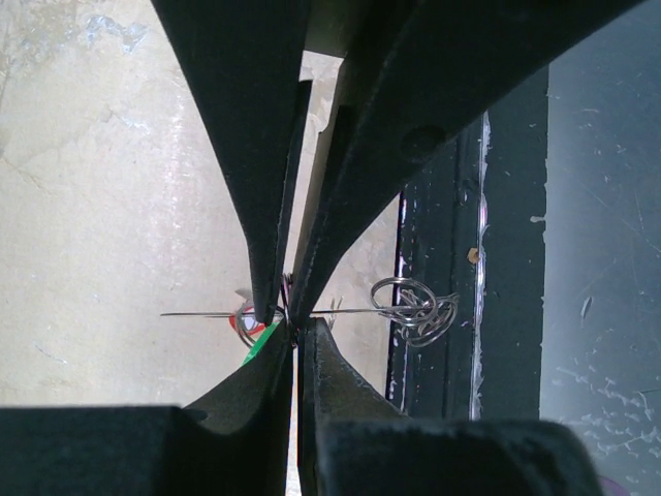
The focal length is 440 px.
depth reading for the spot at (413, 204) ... 35.6 centimetres
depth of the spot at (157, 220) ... 36.5 centimetres
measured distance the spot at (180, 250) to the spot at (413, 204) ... 19.3 centimetres
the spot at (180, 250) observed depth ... 36.0 centimetres
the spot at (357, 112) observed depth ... 6.8 centimetres
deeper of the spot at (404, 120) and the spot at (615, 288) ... the spot at (615, 288)
